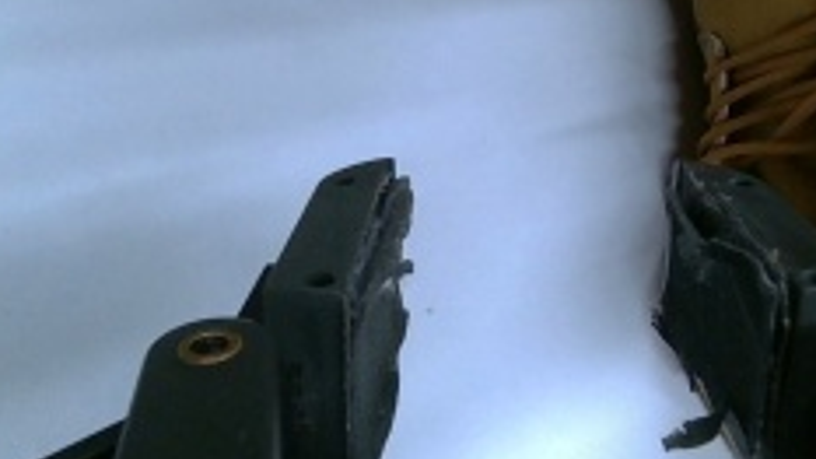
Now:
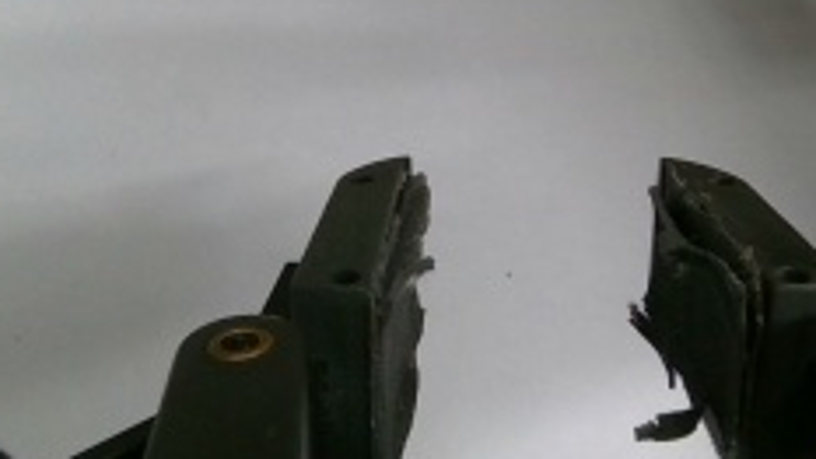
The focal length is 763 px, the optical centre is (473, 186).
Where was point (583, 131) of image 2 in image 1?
[513, 155]
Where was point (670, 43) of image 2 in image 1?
[604, 54]
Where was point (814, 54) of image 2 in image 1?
hidden
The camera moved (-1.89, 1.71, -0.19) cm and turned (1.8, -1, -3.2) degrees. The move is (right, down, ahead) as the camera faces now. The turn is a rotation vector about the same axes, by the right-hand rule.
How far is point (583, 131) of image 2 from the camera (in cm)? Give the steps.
In image 1: (513, 155)
Lens distortion: small
With the camera's turn undone = (513, 155) rotated by (-1.8, 1, 3.2) degrees = (527, 182)
Shift in x = 527 - 583 = -56 px
Pixels from centre = 527 - 473 = 54 px
Depth = (focal length * move right - pixels from centre * move ahead) / shift = (763 * (-1.89) - 54 * (-0.19)) / (-56) = (-1442.07 - (-10.26)) / (-56) = -1431.81 / (-56) = 25.6 cm
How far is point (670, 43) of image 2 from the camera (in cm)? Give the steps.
In image 1: (604, 54)
Lens distortion: small
With the camera's turn undone = (604, 54) rotated by (-1.8, 1, 3.2) degrees = (624, 86)
Shift in x = 624 - 670 = -46 px
Pixels from centre = 624 - 473 = 151 px
Depth = (focal length * move right - pixels from centre * move ahead) / shift = (763 * (-1.89) - 151 * (-0.19)) / (-46) = (-1442.07 - (-28.69)) / (-46) = -1413.38 / (-46) = 30.7 cm
